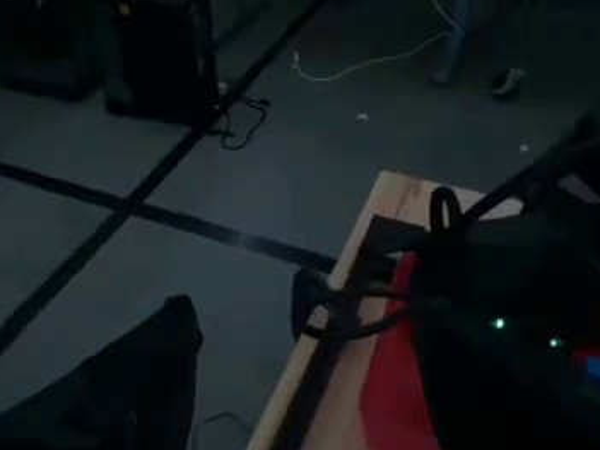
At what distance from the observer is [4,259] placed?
5.878ft

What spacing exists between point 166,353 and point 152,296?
5.480ft

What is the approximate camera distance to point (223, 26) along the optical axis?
308.8 centimetres

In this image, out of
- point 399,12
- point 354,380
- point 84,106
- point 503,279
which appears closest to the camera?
point 503,279

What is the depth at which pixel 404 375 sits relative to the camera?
510mm

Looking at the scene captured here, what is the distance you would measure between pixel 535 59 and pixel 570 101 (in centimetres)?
40.3

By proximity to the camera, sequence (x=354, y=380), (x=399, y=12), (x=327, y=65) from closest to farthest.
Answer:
1. (x=354, y=380)
2. (x=327, y=65)
3. (x=399, y=12)

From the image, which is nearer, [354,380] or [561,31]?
[354,380]

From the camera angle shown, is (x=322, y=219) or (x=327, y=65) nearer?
(x=322, y=219)

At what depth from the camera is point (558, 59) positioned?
9.065ft

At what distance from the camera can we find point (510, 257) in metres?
0.284

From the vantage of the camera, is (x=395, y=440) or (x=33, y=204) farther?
(x=33, y=204)

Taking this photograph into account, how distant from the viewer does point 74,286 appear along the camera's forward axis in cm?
171.1

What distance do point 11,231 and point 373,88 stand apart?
1.663 metres

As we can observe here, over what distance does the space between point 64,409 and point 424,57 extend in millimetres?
2944

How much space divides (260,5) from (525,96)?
5.354ft

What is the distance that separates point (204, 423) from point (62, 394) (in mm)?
1420

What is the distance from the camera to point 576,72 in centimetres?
266.1

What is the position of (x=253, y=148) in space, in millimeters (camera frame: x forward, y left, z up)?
(2255, 191, 313)

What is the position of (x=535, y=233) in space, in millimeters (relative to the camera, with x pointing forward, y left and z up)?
(288, -119, -4)

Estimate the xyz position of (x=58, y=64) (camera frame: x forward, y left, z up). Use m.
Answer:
(2.513, 1.125, 0.751)

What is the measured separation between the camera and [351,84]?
2623mm

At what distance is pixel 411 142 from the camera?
2268mm
